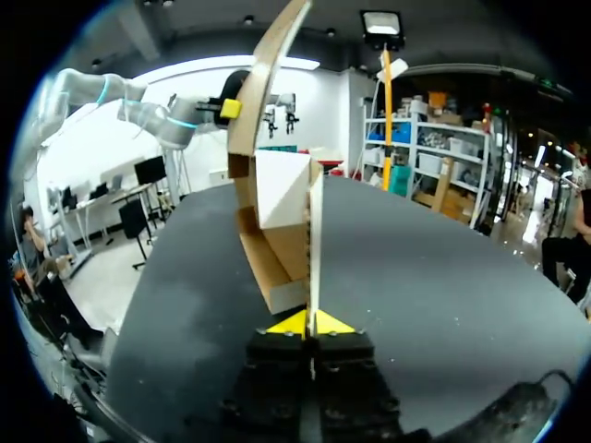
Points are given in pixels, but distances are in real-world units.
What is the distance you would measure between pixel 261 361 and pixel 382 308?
5.78 inches

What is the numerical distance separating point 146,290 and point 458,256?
1.586 ft

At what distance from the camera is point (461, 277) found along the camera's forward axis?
0.211 metres

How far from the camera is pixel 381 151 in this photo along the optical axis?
2.881 meters

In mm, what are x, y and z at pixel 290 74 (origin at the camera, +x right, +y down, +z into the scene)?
(-328, -2869, 2486)

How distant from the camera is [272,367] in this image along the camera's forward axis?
0.213 ft

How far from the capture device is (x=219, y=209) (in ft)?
1.495

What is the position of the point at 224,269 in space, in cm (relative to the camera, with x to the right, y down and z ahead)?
(-11.1, 4.3, 23.5)

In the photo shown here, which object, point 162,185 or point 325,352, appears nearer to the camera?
point 325,352

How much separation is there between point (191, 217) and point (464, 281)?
56.2cm

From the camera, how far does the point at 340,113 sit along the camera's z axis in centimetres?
313.1

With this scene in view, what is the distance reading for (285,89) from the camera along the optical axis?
2598 millimetres

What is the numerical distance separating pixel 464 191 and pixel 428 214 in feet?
7.415

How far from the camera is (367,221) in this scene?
15.10 inches

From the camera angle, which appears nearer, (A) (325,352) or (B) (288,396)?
(B) (288,396)

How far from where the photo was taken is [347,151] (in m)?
3.311

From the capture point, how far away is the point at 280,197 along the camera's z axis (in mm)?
116

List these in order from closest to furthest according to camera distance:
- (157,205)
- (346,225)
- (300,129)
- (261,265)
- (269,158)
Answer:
(269,158)
(261,265)
(346,225)
(157,205)
(300,129)

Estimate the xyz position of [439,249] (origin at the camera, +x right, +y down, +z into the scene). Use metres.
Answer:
(0.227, 0.021, 0.283)

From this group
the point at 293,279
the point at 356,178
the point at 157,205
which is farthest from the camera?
the point at 356,178

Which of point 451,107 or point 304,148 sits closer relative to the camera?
point 451,107

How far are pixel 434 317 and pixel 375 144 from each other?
360.8 centimetres

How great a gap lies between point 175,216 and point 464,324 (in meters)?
0.612
